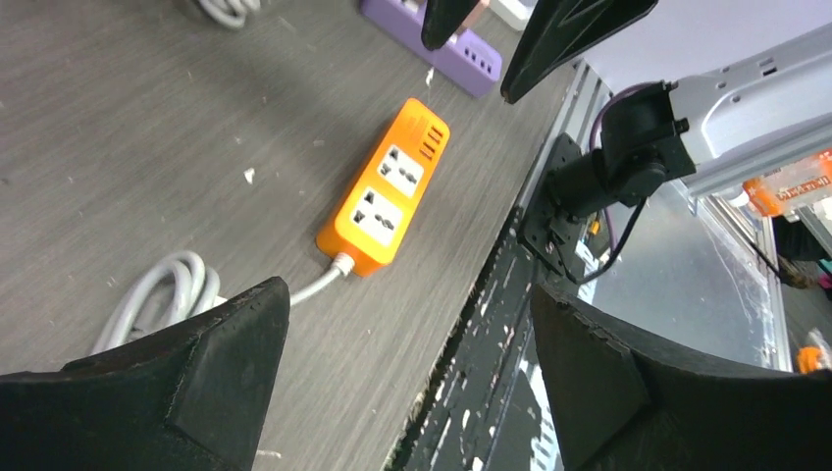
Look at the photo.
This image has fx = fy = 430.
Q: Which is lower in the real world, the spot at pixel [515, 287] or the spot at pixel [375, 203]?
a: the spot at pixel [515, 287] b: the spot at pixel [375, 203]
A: a
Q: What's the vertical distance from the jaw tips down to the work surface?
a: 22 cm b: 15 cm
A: b
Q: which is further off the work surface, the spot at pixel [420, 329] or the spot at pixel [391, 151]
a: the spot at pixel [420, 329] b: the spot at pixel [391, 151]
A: b
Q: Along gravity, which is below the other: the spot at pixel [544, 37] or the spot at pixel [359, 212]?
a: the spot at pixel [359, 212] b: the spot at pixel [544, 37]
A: a
